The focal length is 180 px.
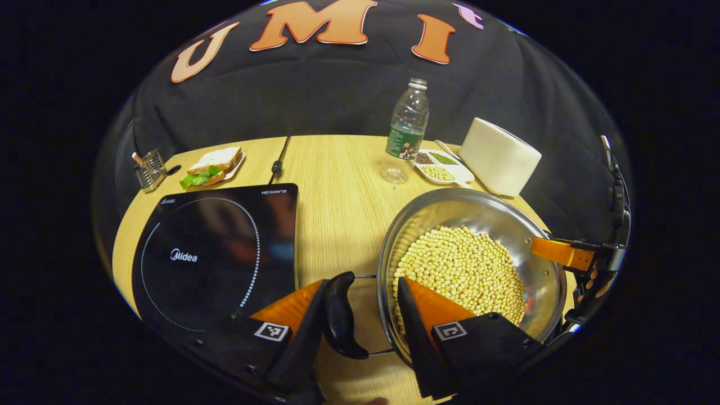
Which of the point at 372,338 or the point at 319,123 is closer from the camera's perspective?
the point at 372,338

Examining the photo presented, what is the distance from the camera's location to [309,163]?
351 millimetres

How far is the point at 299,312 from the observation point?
0.270 feet

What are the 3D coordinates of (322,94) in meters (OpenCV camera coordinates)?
(-0.104, -0.358, 0.418)

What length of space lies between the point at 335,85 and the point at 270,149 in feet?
0.901

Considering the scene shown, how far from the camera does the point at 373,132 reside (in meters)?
0.541

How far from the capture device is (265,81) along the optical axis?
1.125 ft

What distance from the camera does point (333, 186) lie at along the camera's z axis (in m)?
0.303

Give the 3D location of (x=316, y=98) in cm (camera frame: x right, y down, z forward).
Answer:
(-12.2, -34.7, 42.7)

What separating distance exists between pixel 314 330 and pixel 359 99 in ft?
1.873

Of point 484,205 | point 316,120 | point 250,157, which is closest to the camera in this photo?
point 484,205

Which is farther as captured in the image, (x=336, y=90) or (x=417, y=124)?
(x=336, y=90)

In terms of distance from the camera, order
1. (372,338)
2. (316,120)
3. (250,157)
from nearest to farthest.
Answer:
(372,338) → (250,157) → (316,120)

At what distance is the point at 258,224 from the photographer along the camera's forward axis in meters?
0.174

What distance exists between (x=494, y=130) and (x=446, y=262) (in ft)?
1.212

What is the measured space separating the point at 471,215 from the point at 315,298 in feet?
0.781

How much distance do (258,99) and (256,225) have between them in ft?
1.540

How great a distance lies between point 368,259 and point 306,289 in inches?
4.18

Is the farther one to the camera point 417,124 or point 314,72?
point 314,72

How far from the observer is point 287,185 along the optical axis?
0.231 metres

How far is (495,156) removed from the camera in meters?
0.315

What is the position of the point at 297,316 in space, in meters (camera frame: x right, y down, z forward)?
(-0.034, 0.070, 0.077)

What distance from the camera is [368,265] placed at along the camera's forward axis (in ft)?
0.661
